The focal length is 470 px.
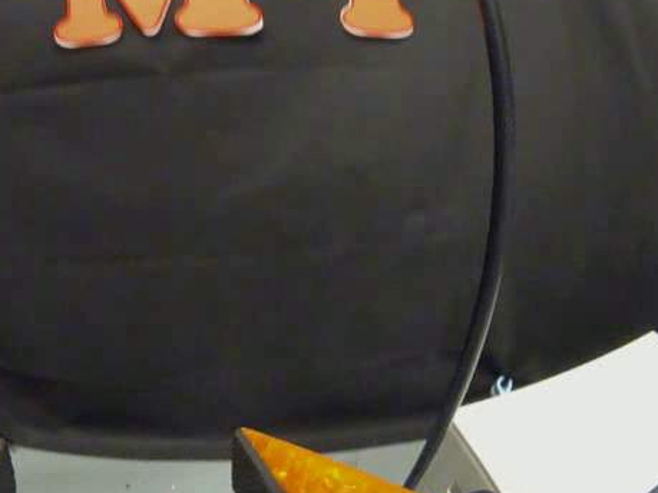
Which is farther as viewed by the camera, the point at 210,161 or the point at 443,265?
the point at 443,265

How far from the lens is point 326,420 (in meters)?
1.073

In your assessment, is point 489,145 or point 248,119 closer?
point 248,119

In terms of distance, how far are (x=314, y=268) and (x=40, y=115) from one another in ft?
2.068

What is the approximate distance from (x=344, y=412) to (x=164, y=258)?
62.5cm

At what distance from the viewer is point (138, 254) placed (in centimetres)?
80.9

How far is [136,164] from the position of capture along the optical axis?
2.490 ft

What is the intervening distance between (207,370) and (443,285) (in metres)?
0.576

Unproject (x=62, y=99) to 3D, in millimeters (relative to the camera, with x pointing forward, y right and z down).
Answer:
(678, -456, -309)

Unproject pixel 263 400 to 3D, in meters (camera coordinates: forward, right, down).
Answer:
(0.998, -0.125, 0.396)

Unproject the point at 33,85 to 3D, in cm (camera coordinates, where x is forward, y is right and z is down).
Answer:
(65.1, -50.5, -34.4)

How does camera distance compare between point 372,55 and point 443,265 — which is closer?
point 372,55

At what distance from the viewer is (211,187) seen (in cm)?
81.5

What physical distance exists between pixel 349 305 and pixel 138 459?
2.100 ft

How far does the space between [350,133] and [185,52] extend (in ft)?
1.164

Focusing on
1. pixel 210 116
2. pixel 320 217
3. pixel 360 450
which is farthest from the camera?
pixel 360 450

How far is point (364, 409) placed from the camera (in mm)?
1096

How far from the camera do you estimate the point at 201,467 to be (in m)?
0.960

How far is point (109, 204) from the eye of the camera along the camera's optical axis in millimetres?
763

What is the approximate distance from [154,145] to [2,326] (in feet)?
1.805

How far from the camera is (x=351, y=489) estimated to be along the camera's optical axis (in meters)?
0.111

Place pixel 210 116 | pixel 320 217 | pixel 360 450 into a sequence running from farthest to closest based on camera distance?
pixel 360 450
pixel 320 217
pixel 210 116

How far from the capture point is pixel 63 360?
83.3 centimetres
